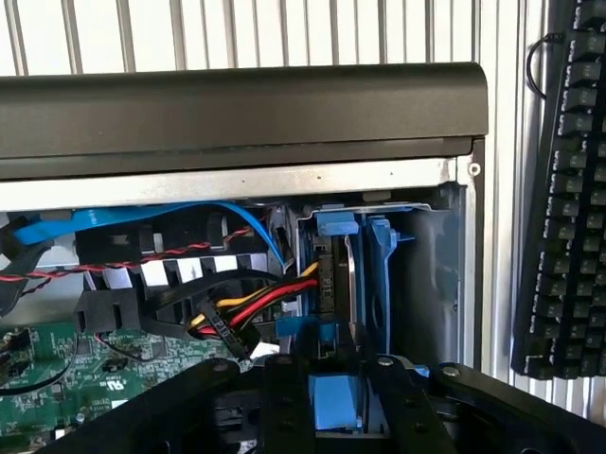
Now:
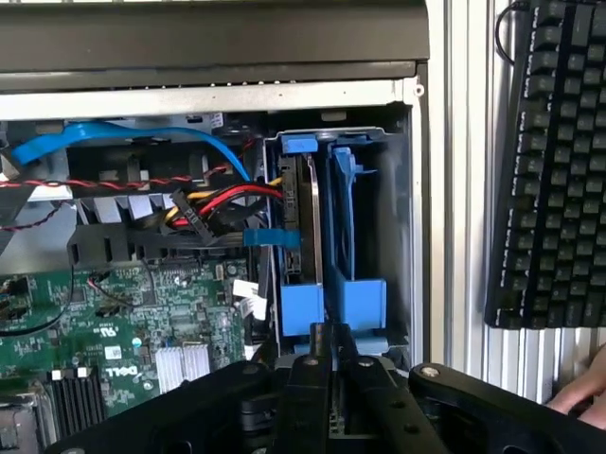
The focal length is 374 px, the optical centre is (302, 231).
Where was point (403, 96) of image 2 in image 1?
[457, 176]
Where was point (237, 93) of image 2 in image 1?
[269, 176]
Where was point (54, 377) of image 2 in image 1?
[57, 435]
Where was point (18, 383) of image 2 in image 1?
[19, 440]
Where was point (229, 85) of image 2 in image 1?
[261, 167]
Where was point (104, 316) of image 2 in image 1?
[111, 370]
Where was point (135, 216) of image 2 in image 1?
[148, 283]
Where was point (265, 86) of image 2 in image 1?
[302, 168]
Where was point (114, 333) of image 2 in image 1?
[121, 386]
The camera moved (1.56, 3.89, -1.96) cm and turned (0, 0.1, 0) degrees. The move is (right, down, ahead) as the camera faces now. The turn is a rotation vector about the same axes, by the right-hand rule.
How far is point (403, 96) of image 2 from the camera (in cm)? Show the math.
Same point in image 1: (457, 176)
Lens distortion: small
Without the rotation = (457, 176) rotated by (0, -0.1, 0) degrees = (456, 176)
Disparity in y = 176 - 96 = 80 px
Pixels from centre = 176 - 231 = -55 px
Depth = (focal length * move down - pixels from centre * move ahead) / disparity = (374 * 3.89 - (-55) * (-1.96)) / 80 = (1454.86 - 107.8) / 80 = 1347.06 / 80 = 16.8 cm
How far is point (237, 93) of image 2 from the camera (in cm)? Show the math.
Same point in image 1: (269, 176)
Lens distortion: small
Without the rotation = (269, 176) rotated by (0, -0.1, 0) degrees = (268, 176)
Disparity in y = 176 - 93 = 83 px
Pixels from centre = 176 - 231 = -55 px
Depth = (focal length * move down - pixels from centre * move ahead) / disparity = (374 * 3.89 - (-55) * (-1.96)) / 83 = (1454.86 - 107.8) / 83 = 1347.06 / 83 = 16.2 cm
